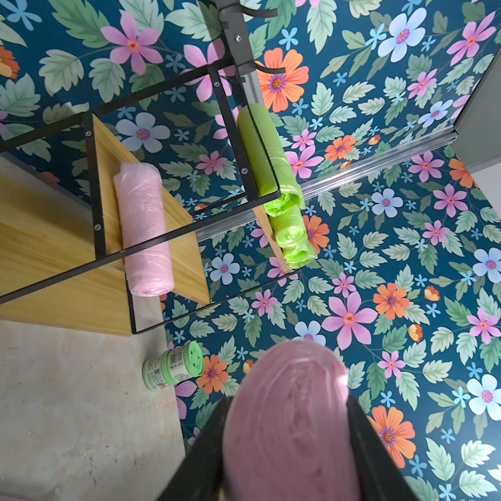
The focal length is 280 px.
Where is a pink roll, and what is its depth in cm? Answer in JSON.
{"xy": [288, 458], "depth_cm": 6.9}
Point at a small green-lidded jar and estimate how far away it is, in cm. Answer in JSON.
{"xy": [177, 366], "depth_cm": 56.5}
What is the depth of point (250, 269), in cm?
82.3
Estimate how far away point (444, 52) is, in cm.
56.8
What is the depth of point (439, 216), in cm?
79.3
